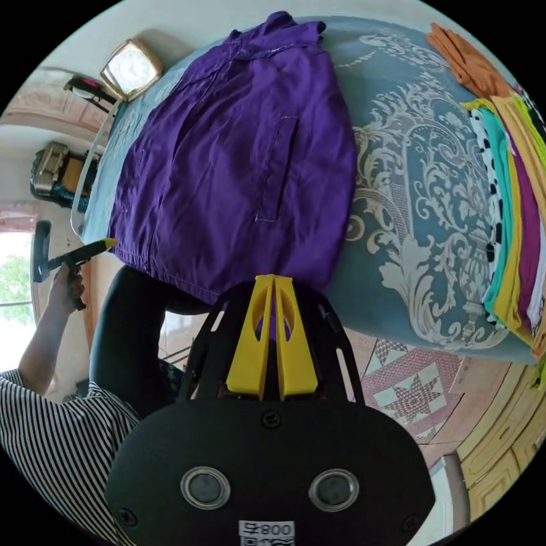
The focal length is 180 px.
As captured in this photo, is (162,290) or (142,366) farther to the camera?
(162,290)

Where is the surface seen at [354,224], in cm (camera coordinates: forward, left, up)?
(19.2, -9.6, 5.7)

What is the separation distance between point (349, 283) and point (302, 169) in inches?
6.15

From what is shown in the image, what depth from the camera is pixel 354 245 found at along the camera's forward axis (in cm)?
19.1

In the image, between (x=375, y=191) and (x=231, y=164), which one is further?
(x=231, y=164)

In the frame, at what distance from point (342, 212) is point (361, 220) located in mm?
29

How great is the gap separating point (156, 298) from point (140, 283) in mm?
53

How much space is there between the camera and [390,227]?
17.6cm

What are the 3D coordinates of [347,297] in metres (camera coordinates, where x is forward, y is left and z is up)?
(0.196, -0.087, -0.028)

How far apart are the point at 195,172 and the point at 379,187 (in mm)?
296

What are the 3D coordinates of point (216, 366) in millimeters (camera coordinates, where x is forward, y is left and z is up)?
(63, 23, -37)

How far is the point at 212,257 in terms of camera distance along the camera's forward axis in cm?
25.3

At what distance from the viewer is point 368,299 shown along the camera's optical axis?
0.185 metres

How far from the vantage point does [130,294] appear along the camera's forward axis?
0.320 m

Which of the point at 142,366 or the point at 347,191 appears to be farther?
the point at 142,366

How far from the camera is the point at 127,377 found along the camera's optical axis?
0.235 metres

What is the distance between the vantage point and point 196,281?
26.6cm

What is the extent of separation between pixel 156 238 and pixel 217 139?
221 mm

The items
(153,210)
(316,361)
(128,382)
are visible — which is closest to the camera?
(316,361)

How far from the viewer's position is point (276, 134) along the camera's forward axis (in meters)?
0.225

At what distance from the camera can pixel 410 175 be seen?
16.6 cm

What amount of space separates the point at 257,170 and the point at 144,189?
319mm

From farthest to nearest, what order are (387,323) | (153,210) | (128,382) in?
1. (153,210)
2. (128,382)
3. (387,323)
